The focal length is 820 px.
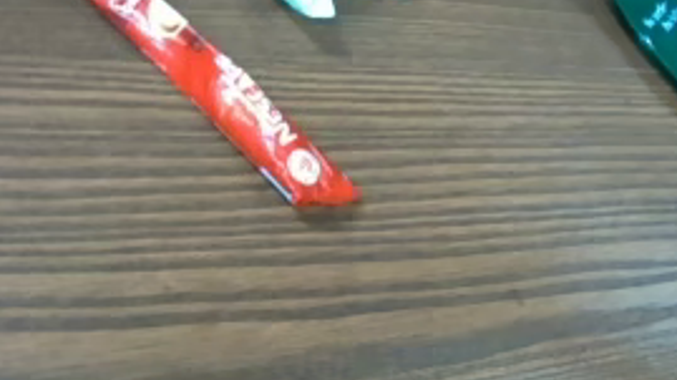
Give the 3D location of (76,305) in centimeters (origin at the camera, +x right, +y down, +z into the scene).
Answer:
(-9.2, 4.2, 30.0)

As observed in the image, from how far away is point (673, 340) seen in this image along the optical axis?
36.9 cm

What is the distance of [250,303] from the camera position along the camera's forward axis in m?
0.319

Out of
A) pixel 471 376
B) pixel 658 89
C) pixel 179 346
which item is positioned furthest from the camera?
pixel 658 89

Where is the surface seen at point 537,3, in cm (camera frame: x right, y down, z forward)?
(11.0, -10.1, 45.1)

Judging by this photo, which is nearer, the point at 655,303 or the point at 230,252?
the point at 230,252

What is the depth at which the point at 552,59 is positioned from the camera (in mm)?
434

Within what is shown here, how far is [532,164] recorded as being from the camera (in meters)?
0.395

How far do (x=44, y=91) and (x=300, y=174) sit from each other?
0.103 metres

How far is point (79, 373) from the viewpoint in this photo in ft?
0.948

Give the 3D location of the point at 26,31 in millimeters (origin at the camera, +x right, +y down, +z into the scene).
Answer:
(-122, -61, 348)

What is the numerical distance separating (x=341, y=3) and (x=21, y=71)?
0.147 m

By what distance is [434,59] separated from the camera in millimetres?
408

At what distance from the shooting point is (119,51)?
356mm

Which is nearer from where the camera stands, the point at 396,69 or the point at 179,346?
the point at 179,346

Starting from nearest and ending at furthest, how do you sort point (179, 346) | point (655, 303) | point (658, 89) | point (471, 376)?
1. point (179, 346)
2. point (471, 376)
3. point (655, 303)
4. point (658, 89)

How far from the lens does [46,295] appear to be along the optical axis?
29.9cm

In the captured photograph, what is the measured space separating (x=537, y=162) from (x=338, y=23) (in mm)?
116

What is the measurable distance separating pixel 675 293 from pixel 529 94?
4.89 inches

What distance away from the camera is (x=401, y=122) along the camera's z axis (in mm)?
383

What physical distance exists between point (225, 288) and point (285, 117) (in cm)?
8.6

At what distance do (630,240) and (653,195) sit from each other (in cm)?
3.4
